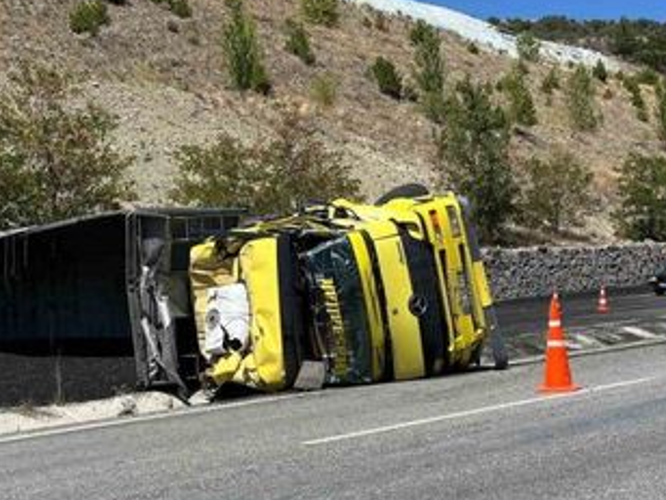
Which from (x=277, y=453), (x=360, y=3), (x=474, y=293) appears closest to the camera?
(x=277, y=453)

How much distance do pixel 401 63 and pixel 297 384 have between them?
144ft

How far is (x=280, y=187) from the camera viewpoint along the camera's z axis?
29594 millimetres

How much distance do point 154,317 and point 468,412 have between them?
4.80 meters

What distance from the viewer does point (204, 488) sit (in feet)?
26.2

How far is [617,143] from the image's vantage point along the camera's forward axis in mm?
57314

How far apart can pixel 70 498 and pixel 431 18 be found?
73964 millimetres

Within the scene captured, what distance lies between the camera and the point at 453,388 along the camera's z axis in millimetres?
13738

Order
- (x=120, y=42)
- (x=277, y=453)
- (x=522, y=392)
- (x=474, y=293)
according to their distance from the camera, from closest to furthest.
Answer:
(x=277, y=453) → (x=522, y=392) → (x=474, y=293) → (x=120, y=42)

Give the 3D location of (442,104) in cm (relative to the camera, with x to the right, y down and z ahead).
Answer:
(445, -591, 4742)

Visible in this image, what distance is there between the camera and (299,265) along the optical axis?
47.2 ft

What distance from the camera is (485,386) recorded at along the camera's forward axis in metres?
13.9

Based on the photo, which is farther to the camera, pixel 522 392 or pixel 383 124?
pixel 383 124

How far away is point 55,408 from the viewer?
13481 mm

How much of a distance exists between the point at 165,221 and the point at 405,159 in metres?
28.2

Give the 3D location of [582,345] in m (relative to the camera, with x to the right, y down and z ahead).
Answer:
(4.04, 1.53, 19.03)

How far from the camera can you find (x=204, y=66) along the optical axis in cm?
4520

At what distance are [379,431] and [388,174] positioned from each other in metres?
29.8

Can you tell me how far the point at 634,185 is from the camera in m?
45.3

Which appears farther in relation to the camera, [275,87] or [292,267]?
[275,87]

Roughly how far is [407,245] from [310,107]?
29.9 m

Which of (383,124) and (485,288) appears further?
(383,124)

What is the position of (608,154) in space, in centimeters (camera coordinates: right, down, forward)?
(1301, -450, 5514)
